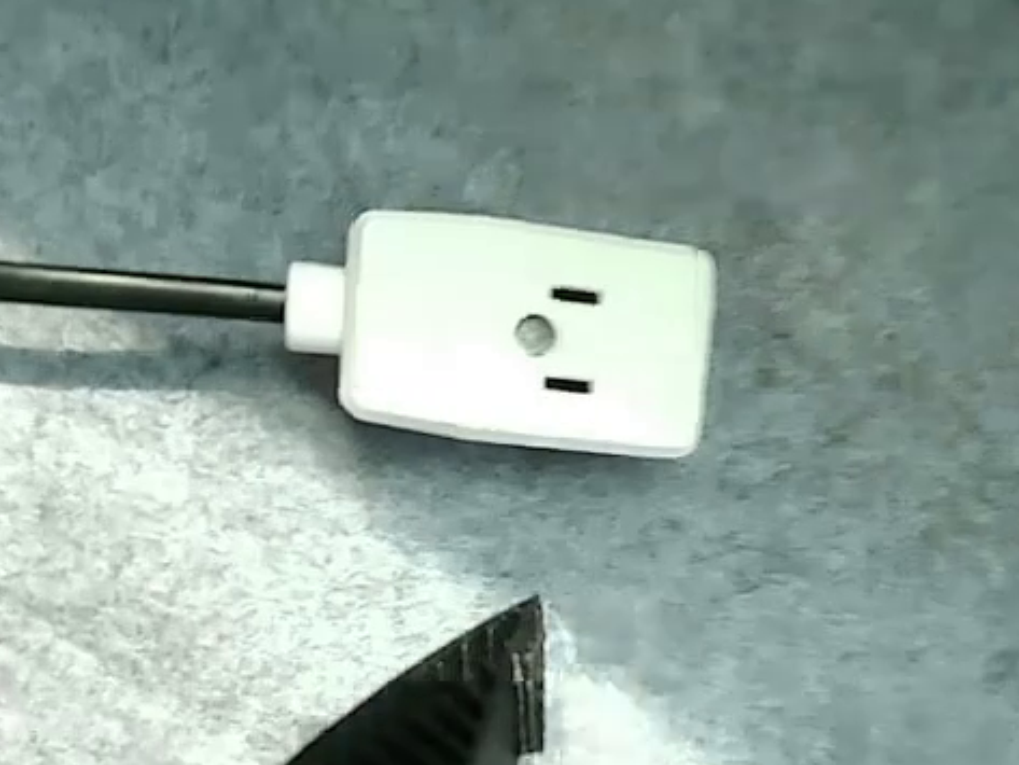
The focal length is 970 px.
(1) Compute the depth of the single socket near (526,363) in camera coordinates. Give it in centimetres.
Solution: I'd estimate 12.8 centimetres.
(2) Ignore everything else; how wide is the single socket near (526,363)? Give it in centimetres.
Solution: Something like 2.9 centimetres.
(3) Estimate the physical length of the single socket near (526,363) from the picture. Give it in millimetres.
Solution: It comes to about 56 millimetres.
